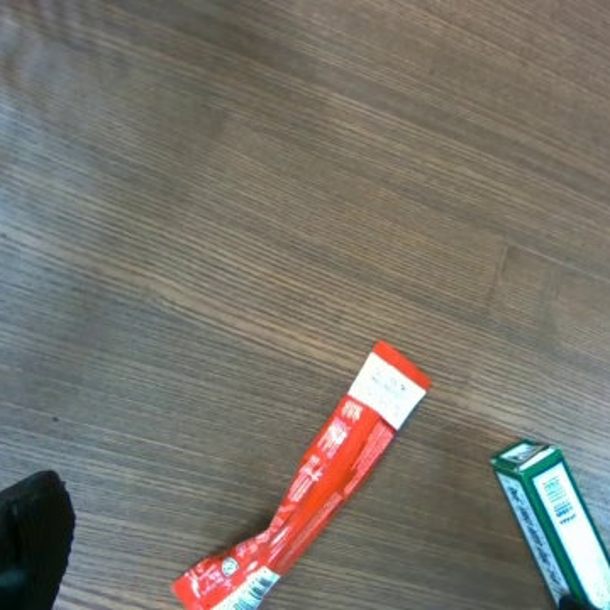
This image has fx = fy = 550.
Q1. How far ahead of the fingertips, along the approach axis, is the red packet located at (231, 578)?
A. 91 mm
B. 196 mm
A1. A. 91 mm

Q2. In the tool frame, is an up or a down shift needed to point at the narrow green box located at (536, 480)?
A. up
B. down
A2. B. down

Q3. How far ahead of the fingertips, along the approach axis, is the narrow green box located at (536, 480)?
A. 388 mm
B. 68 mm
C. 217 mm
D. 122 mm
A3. D. 122 mm

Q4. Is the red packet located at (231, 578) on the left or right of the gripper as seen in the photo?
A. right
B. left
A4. B. left

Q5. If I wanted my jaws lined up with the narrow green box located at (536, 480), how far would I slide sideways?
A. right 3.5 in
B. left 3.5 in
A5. A. right 3.5 in

